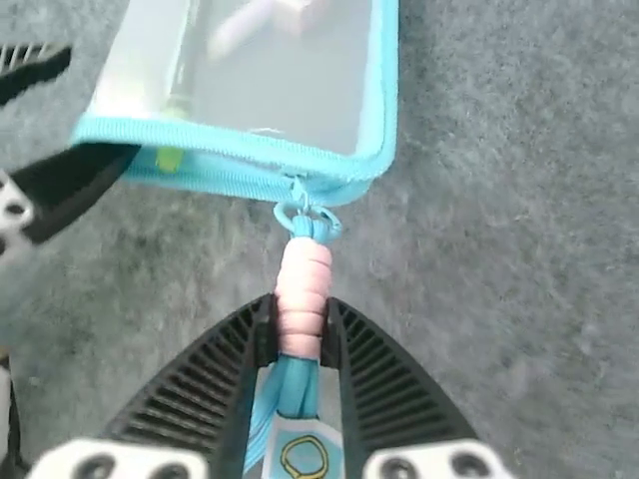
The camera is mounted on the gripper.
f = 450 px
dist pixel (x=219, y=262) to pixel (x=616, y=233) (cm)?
Roughly 25.3 cm in a straight line.

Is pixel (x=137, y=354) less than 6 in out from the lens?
no

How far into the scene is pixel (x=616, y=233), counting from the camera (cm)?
It's 29.0 cm away.

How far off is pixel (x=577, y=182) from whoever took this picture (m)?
It's about 0.289 m away.

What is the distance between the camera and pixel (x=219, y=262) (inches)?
It's 10.9 in away.

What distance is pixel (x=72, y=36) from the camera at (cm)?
That's 27.6 cm.

